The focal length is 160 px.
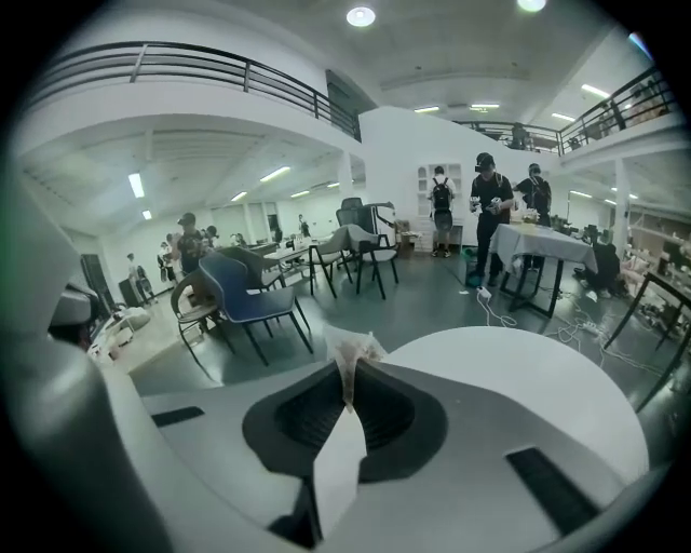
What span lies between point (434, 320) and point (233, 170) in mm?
4966

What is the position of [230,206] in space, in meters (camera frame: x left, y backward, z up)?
(4.026, -4.567, 2.425)

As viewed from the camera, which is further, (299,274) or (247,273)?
(299,274)

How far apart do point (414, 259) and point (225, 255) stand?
290.4 centimetres

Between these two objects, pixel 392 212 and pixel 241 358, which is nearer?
pixel 241 358

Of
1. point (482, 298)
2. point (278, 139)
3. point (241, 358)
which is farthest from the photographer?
point (278, 139)

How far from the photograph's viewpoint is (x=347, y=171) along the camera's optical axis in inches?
133.34

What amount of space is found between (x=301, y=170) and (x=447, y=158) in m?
3.89

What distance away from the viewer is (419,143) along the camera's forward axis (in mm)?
2943

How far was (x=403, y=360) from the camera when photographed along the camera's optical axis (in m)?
0.26

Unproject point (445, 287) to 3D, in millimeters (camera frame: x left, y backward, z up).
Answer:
(-1200, -1873, -119)

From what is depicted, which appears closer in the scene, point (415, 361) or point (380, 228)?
point (415, 361)

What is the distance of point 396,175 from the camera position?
3.50 metres

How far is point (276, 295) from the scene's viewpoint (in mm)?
1153

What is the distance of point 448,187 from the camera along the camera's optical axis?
2.41 m

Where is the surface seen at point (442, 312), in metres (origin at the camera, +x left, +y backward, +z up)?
(-0.891, -1.432, -0.330)

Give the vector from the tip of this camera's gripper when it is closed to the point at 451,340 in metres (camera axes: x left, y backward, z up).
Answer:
(-0.208, -0.172, -0.069)

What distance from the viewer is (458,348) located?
26.5 cm

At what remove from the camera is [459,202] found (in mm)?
3014

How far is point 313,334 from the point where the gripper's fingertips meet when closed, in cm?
136.7

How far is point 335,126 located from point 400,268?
12.288 ft

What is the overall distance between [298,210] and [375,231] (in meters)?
3.50

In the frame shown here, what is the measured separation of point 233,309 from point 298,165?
463.0 cm

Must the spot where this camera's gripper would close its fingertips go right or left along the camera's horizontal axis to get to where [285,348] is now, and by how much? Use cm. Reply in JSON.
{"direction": "left", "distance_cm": 51.6}

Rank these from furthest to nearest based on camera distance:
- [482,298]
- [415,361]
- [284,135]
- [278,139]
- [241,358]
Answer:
[278,139], [284,135], [482,298], [241,358], [415,361]

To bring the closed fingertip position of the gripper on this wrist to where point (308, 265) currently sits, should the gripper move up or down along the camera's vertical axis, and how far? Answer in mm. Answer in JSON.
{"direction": "up", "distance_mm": 295}

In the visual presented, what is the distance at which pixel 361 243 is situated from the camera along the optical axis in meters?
1.65
